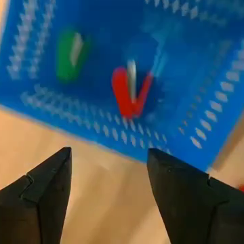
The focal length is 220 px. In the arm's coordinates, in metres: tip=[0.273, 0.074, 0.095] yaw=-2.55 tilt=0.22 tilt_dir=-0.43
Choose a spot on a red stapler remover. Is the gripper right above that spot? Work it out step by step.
Red stapler remover: pixel (130, 88)
Where the gripper would land: (112, 143)
Offset right in the image ≈ 0.012 m
Offset up in the image ≈ 0.036 m
Image right, in the arm's axes = (cos(yaw), sin(yaw)) = (cos(-2.55), sin(-2.55)) = (-0.830, -0.558)
Image up, in the arm's axes = (-sin(yaw), cos(yaw)) = (0.558, -0.830)
Move = offset right × image right + offset up × image up = 0.012 × (-0.830, -0.558) + 0.036 × (0.558, -0.830) = (0.010, -0.037) m
Target = tip + move = (0.273, 0.074) + (0.010, -0.037) = (0.283, 0.037) m
Length of the move = √(0.010² + (-0.037)²) = 0.038 m
Lined up (within 0.02 m)? 0.038 ≥ 0.02, so no
